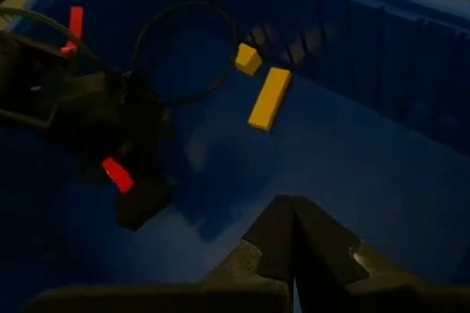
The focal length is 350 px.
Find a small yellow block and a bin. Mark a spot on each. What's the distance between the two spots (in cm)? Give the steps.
Small yellow block: pixel (279, 77), depth ≈ 47.9 cm
Bin: pixel (433, 137), depth ≈ 39.2 cm
Difference across the image ≈ 19.0 cm
Depth difference = 47.9 - 39.2 = 8.7 cm
Distance = sqrt(difference across the image^2 + depth difference^2) = sqrt(19.0^2 + 8.7^2) = 20.9 cm
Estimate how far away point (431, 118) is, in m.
0.361
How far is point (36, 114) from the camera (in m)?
0.306
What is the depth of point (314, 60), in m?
0.414
